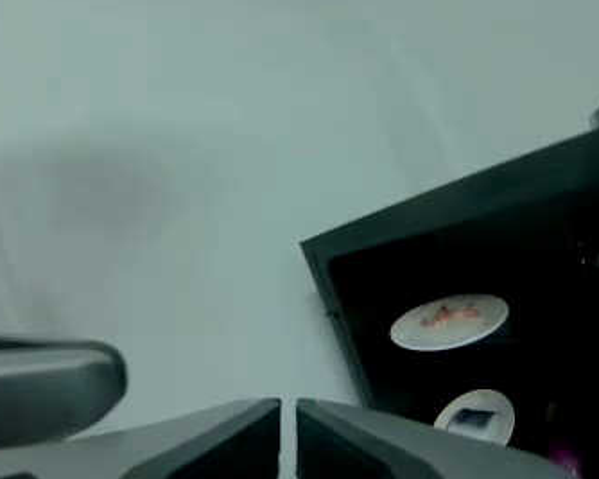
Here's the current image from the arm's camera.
What distance is the surface at [147, 221] from the camera at in cm?
In this image, the depth of the surface at [147, 221] is roughly 34.8 centimetres.
From the camera, how far is the surface at [506, 74] in cm?
The distance between the lens and the surface at [506, 74] is 52.4 centimetres.
Would you say the surface at [456, 146] sits under 88 centimetres away from the camera? Reply YES or NO.
YES
Which is closest to the camera between the surface at [99, 79] and the surface at [427, 90]?
Between the surface at [99, 79] and the surface at [427, 90], the one that comes first in depth is the surface at [99, 79].
the depth at the surface at [217, 156] in cm?
The camera sees the surface at [217, 156] at a depth of 44.2 centimetres.
